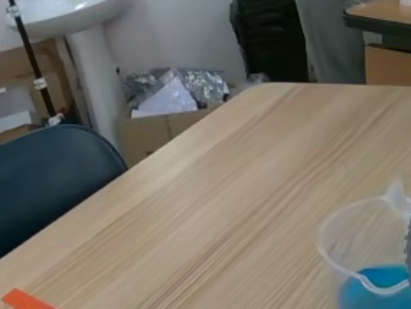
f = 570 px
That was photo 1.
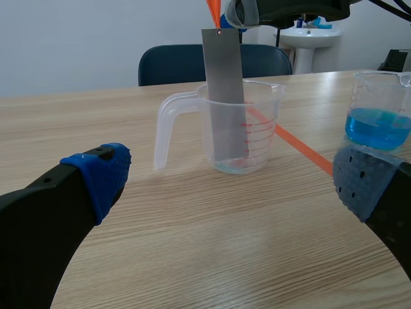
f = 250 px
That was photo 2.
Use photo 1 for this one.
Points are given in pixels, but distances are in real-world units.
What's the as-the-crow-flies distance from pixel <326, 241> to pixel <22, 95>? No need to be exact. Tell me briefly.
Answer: They're about 2.3 m apart.
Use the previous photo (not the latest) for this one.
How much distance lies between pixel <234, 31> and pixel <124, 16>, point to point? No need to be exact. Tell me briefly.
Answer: roughly 0.5 m
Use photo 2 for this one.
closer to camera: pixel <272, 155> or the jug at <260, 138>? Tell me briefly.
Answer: Looks like the jug at <260, 138>.
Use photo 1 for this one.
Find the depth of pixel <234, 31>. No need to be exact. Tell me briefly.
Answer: About 2.6 m.
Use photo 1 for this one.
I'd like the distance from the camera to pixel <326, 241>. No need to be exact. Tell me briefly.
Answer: Roughly 0.4 m from the viewpoint.
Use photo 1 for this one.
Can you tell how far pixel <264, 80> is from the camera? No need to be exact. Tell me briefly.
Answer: Depth: 2.6 m.
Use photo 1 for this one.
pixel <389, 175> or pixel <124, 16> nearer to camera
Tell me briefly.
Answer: Pixel <389, 175>.
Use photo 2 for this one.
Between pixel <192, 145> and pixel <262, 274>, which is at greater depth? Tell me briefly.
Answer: Pixel <192, 145> is the farther one.
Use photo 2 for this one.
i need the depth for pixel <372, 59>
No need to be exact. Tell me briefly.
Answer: About 2.2 m from the camera.
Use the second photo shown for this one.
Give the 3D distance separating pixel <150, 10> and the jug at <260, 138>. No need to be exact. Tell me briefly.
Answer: Best guess: 1.3 m.
